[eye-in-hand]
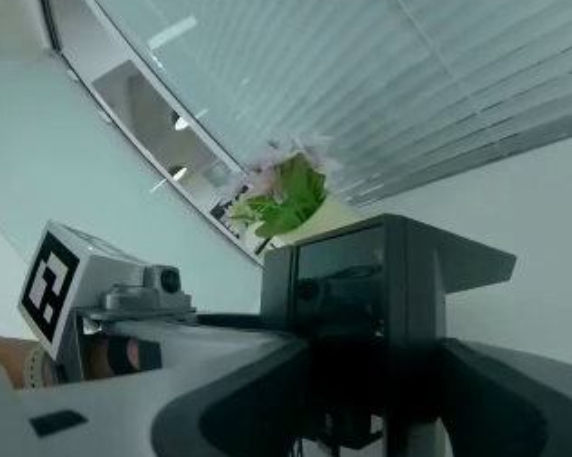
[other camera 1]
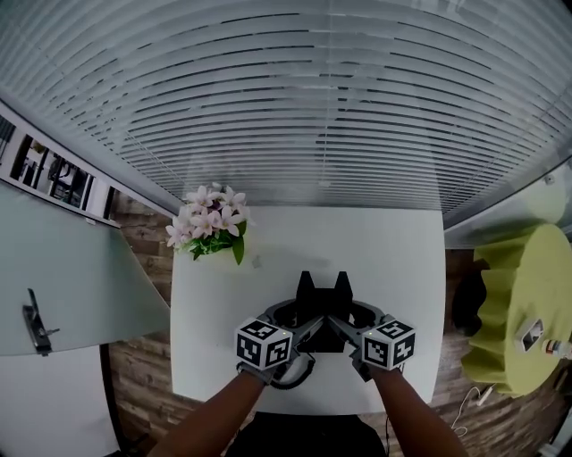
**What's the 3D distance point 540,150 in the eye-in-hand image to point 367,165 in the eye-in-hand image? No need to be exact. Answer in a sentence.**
The distance is about 27 cm.

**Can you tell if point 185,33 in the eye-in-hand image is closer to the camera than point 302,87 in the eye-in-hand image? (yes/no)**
No.

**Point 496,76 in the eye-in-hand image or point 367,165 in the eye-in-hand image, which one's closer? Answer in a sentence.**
The closer one is point 496,76 in the eye-in-hand image.

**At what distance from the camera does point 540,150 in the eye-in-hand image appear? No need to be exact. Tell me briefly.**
Maybe 21 cm.

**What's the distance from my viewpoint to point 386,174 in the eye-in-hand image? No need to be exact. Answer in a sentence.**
It's 43 cm away.

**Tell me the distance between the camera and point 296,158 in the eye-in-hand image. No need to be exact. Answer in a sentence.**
Its depth is about 35 cm.

